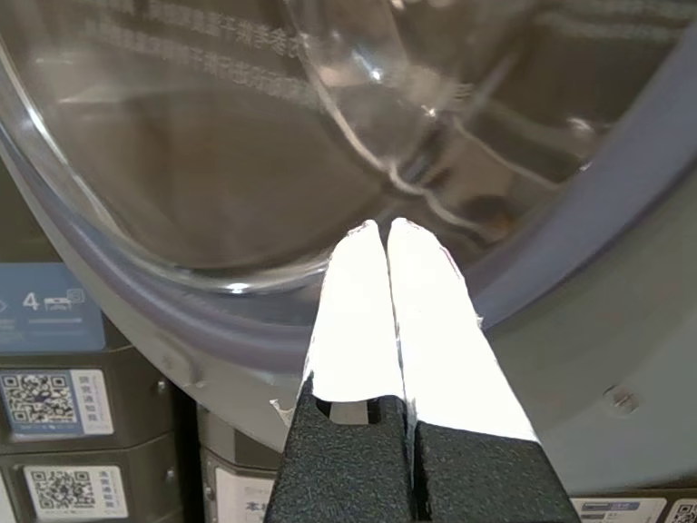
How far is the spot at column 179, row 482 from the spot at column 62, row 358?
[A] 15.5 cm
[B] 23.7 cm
[B]
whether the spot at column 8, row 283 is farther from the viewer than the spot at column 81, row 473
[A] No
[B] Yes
[A]
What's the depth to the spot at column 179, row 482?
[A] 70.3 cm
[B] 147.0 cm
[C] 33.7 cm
[A]
